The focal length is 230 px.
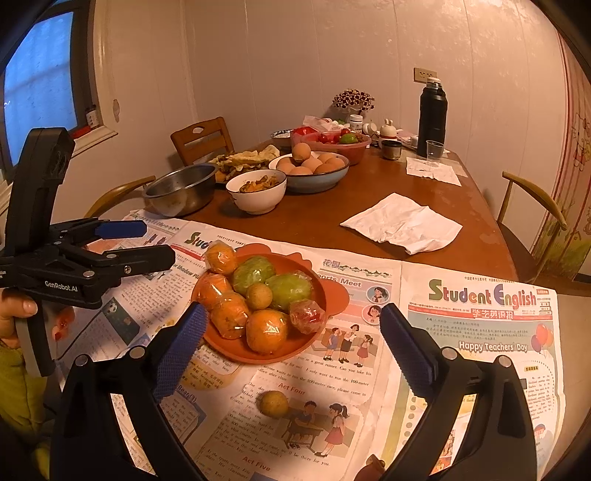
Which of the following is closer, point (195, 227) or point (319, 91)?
point (195, 227)

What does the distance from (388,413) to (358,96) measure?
1.060 m

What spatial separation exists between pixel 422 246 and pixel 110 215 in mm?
1243

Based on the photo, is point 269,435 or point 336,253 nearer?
point 269,435

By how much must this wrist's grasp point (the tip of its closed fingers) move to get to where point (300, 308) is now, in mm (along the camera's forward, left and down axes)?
(56, -5, 18)

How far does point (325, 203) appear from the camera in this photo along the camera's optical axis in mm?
432

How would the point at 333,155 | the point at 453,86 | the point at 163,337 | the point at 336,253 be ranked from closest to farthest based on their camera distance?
the point at 163,337, the point at 336,253, the point at 333,155, the point at 453,86

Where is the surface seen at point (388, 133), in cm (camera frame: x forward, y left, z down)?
(67.4, -33.1, -38.5)

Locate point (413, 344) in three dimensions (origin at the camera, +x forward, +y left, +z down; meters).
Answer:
(0.076, -0.049, 0.040)

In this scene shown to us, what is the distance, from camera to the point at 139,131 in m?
0.901

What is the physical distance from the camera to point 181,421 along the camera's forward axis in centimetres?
14.0

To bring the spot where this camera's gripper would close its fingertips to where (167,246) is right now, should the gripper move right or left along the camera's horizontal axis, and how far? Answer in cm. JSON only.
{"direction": "left", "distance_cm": 8.9}

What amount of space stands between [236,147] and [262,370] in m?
1.403

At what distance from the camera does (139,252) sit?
0.124 metres

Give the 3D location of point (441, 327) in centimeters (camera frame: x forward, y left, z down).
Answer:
(19.5, -16.1, 9.0)

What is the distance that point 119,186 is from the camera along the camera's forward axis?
2.815ft

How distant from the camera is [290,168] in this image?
475 mm

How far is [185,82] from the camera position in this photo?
1059mm

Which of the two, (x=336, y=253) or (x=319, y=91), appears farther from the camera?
(x=319, y=91)

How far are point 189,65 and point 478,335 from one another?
175.6cm

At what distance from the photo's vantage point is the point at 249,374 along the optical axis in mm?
184

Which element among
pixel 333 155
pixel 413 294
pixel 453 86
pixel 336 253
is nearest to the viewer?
pixel 413 294

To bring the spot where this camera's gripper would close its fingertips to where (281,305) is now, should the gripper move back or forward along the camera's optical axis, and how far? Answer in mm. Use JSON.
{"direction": "forward", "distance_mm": 85}

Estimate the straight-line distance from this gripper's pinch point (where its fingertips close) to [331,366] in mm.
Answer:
101

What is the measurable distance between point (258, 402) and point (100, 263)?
16.4 cm

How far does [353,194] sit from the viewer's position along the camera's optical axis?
1.493 feet
